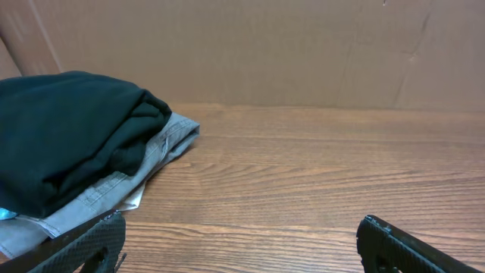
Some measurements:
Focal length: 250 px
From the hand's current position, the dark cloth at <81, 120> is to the left.
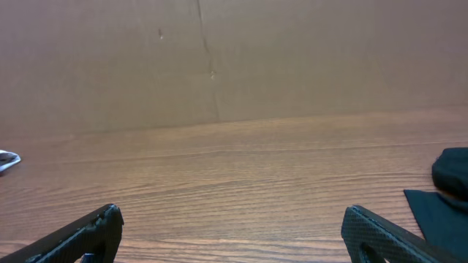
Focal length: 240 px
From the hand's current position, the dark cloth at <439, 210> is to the right.
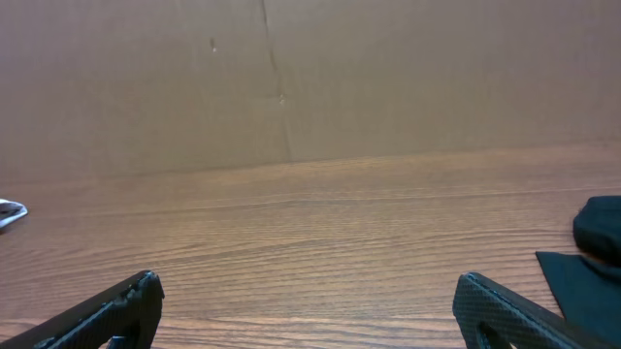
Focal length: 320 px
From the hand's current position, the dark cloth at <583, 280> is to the right.
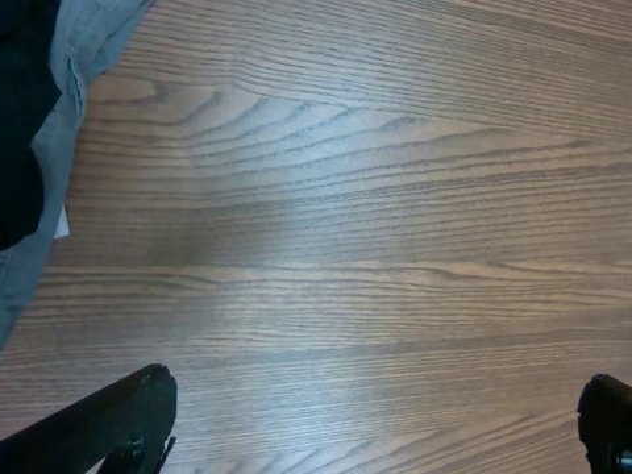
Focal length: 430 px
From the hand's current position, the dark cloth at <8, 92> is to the left.
